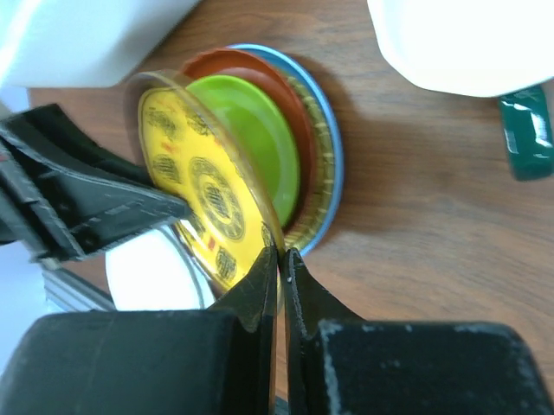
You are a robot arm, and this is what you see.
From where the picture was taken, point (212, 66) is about 285 mm away.
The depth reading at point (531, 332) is 227 mm.
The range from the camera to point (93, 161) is 237 mm.
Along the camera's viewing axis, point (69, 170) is 214 mm out.
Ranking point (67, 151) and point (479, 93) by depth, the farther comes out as point (67, 151).
